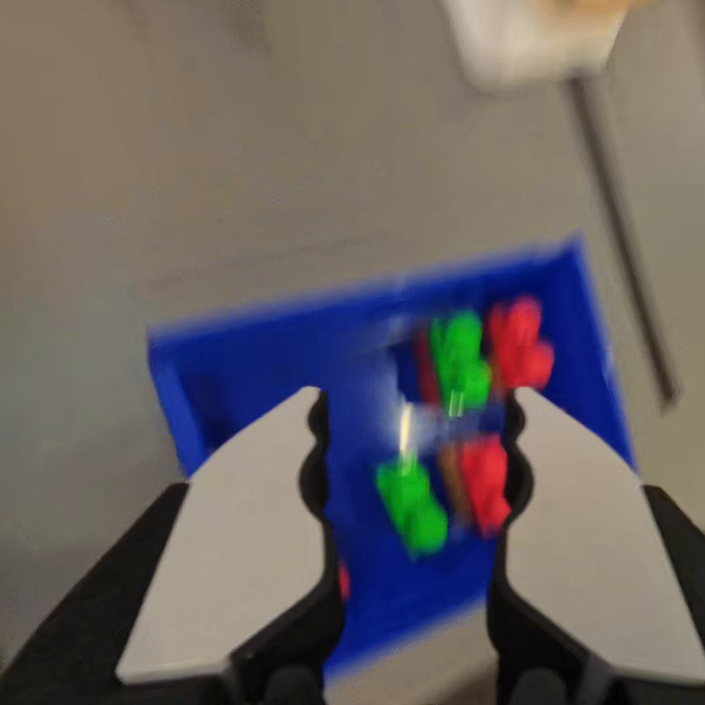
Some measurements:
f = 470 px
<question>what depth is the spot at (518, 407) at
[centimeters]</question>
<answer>Close to 11.2 cm.</answer>
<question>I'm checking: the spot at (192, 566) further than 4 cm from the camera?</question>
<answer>Yes</answer>
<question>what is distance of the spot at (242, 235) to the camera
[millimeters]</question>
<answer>The depth is 395 mm.</answer>
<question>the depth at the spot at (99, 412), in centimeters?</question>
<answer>The spot at (99, 412) sits about 36.0 cm away.</answer>
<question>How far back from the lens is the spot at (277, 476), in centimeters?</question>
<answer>Roughly 9.3 cm from the viewpoint.</answer>
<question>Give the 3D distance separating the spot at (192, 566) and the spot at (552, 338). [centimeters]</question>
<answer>About 34.9 cm, straight-line.</answer>
